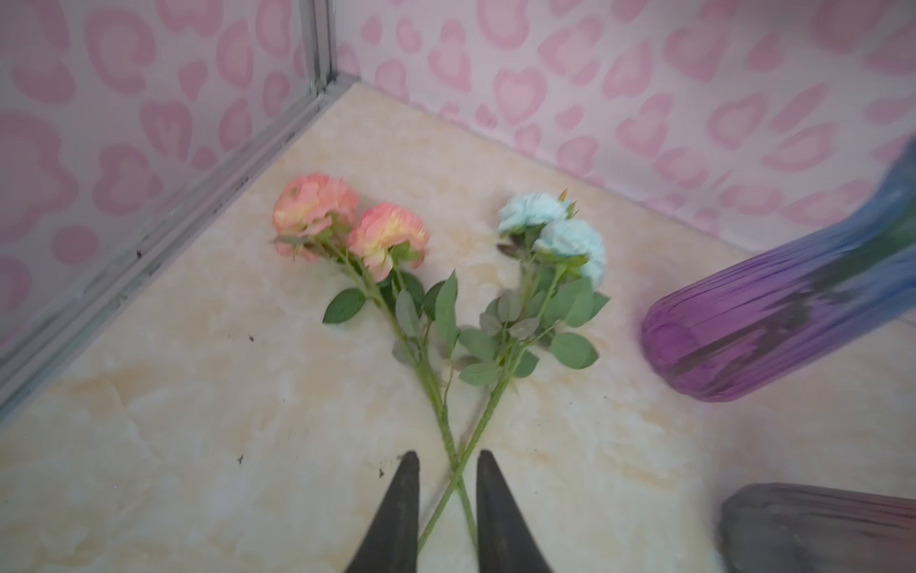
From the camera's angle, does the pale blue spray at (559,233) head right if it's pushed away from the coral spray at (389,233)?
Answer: Yes
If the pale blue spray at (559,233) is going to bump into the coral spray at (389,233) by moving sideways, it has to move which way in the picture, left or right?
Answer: Left
